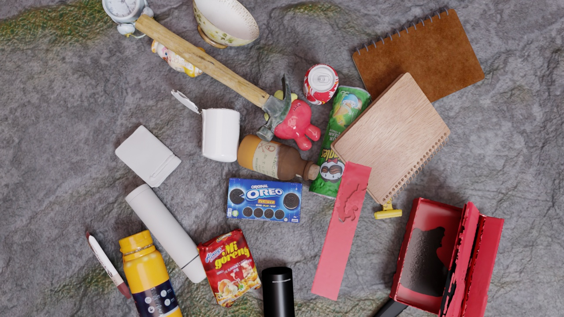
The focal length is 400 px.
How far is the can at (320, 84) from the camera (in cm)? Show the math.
Opposite edges: (320, 63), (320, 104)
True size ≈ 8.0 cm
Apparent size = 104 - 63 = 41 px
Depth = focal length * true size / apparent size = 400 * 8.0 / 41 = 78.0 cm
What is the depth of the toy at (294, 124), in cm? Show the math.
Opposite edges: (276, 91), (307, 150)
True size ≈ 13.5 cm
Apparent size = sqrt((307 - 276)^2 + (150 - 91)^2) = 67 px
Depth = focal length * true size / apparent size = 400 * 13.5 / 67 = 80.6 cm
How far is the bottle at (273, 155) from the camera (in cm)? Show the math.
Opposite edges: (238, 147), (317, 174)
True size ≈ 16.2 cm
Apparent size = sqrt((317 - 238)^2 + (174 - 147)^2) = 83 px
Depth = focal length * true size / apparent size = 400 * 16.2 / 83 = 78.1 cm
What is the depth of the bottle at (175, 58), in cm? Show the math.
Opposite edges: (151, 44), (198, 75)
True size ≈ 11.4 cm
Apparent size = sqrt((198 - 151)^2 + (75 - 44)^2) = 56 px
Depth = focal length * true size / apparent size = 400 * 11.4 / 56 = 81.4 cm
